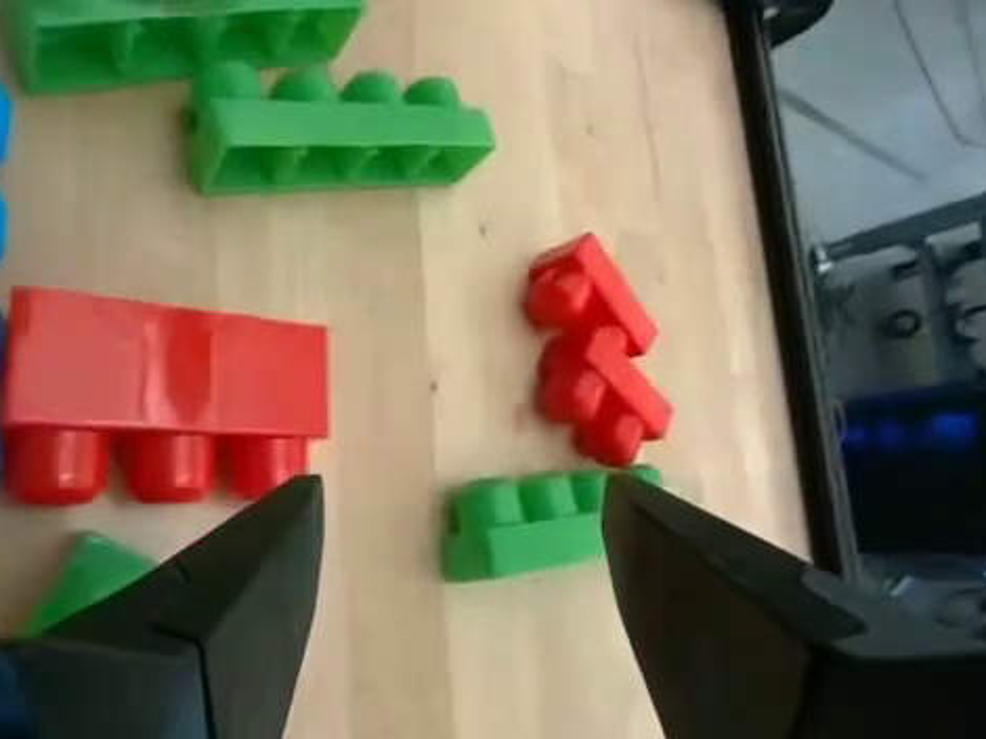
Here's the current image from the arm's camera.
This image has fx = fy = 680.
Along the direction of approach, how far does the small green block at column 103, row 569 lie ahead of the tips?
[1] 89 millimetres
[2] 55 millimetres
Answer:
[2] 55 millimetres
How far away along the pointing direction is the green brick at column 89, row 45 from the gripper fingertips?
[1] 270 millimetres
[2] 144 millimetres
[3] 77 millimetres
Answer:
[2] 144 millimetres
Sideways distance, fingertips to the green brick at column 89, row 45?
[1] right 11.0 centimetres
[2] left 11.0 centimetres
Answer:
[2] left 11.0 centimetres
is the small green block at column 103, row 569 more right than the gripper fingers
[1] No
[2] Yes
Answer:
[1] No
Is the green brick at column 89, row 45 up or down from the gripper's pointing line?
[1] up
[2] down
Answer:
[1] up
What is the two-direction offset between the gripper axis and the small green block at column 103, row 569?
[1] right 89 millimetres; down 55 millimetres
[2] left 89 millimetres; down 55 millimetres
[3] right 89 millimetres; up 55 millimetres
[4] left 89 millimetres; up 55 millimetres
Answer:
[2] left 89 millimetres; down 55 millimetres
